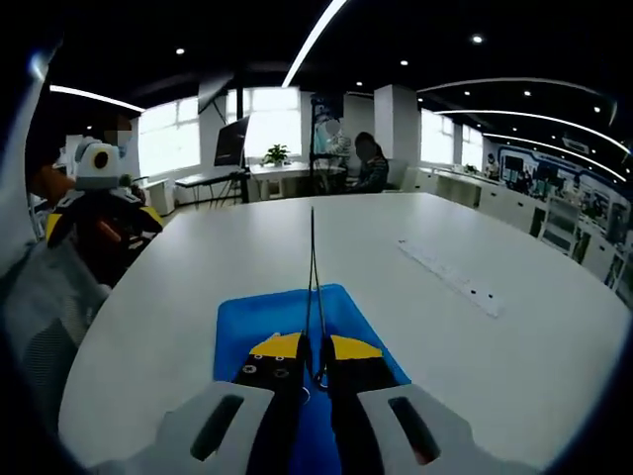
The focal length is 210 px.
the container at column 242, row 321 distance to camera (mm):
182
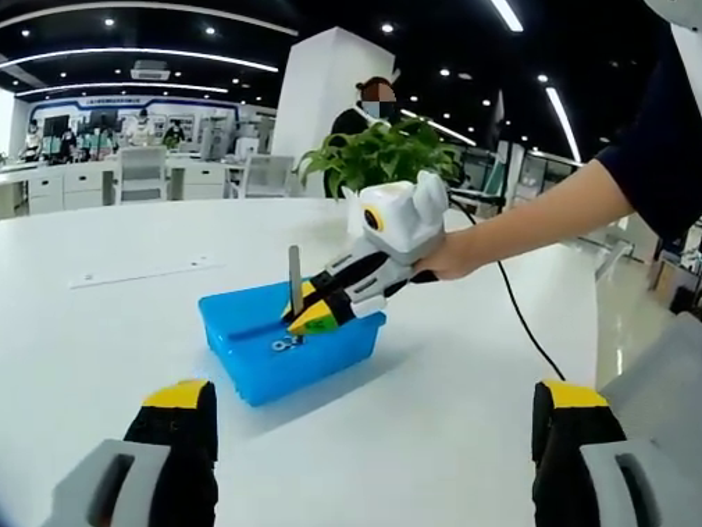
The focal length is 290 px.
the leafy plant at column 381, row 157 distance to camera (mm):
618
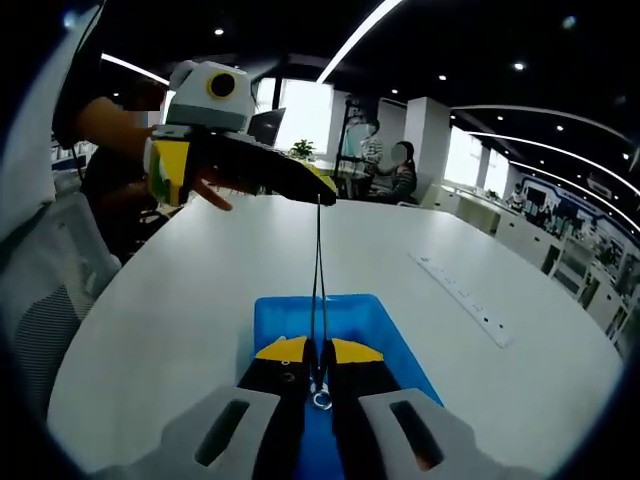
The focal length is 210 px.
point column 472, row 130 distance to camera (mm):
3819
